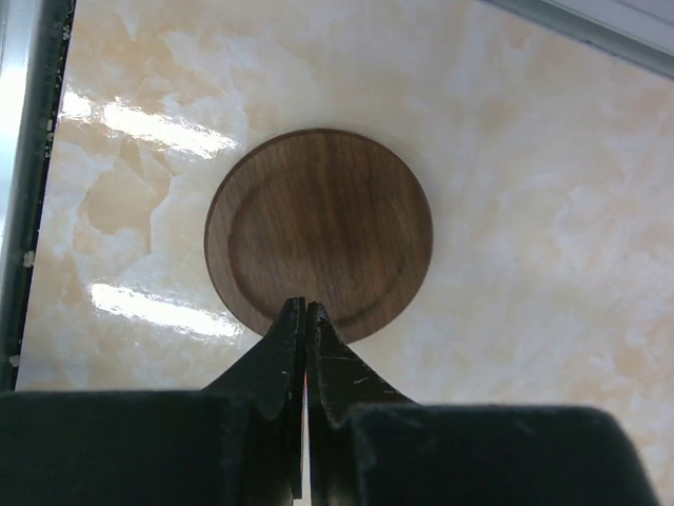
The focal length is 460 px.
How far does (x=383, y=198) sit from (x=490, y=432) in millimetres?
146

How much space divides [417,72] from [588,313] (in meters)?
0.133

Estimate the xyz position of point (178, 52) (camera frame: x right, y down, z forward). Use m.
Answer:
(-0.055, -0.070, 0.154)

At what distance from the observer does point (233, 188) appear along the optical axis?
6.58 inches

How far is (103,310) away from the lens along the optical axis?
181 millimetres

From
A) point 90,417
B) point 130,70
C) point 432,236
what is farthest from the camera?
point 432,236

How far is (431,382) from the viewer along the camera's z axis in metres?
0.214

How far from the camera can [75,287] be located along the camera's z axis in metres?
0.176

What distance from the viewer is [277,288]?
0.184 metres

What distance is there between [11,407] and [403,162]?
0.162 metres

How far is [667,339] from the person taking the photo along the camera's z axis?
223mm

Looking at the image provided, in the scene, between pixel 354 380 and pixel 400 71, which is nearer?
pixel 354 380

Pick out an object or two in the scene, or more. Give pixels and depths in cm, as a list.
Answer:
- dark wooden coaster (318, 231): 17.7 cm

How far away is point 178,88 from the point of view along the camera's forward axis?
0.158 metres

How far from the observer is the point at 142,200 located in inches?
6.64

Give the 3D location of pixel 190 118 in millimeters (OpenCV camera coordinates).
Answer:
(-54, -49, 162)

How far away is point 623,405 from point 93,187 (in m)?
0.263

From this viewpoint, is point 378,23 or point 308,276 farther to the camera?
point 308,276
